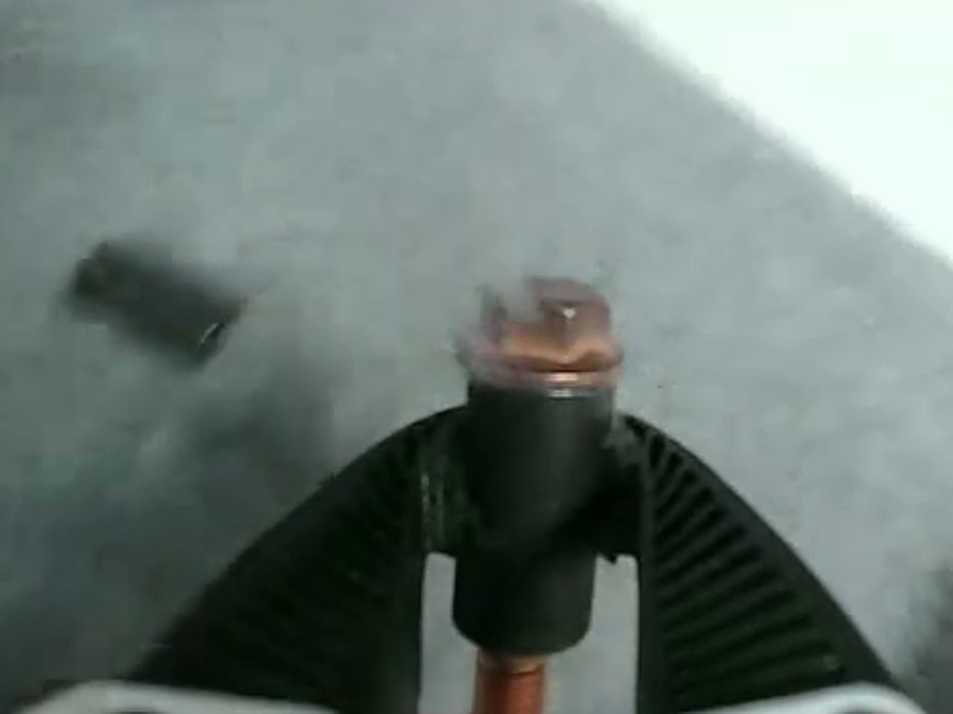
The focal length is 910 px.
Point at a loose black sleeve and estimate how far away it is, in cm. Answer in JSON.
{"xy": [152, 300], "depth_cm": 21.2}
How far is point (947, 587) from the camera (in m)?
0.27
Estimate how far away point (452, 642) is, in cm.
19.6
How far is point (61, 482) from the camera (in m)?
0.18
